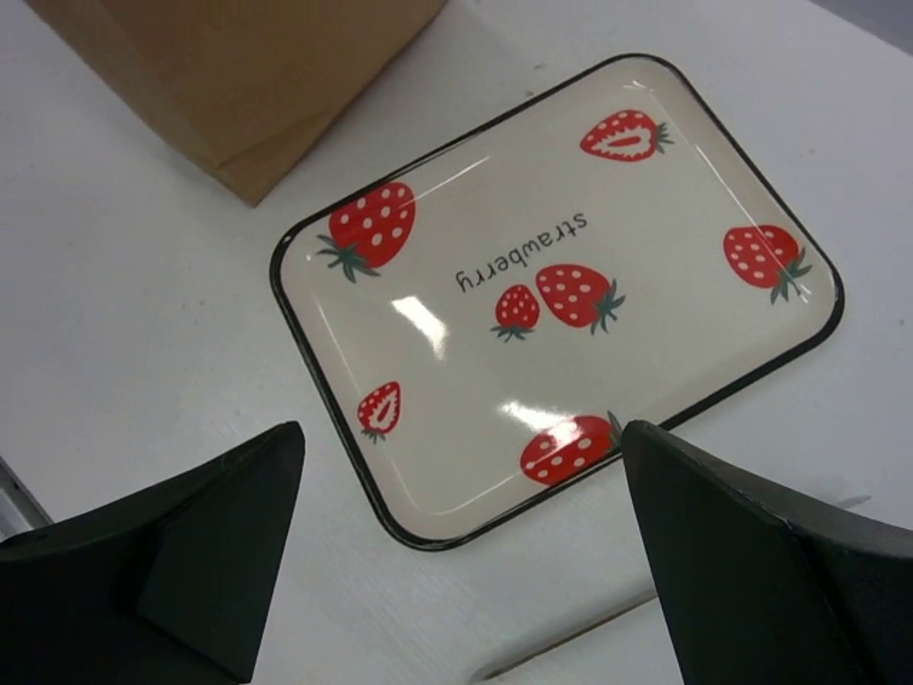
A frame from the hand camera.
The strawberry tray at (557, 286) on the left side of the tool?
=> No.
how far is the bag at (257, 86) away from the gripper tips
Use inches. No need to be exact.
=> 12 in from the fingertips.
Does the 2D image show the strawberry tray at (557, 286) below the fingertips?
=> No.
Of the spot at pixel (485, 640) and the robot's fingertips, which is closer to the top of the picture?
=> The robot's fingertips are nearer the top of the picture than the spot at pixel (485, 640).
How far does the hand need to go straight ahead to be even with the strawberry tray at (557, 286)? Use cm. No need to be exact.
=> 22 cm or so.
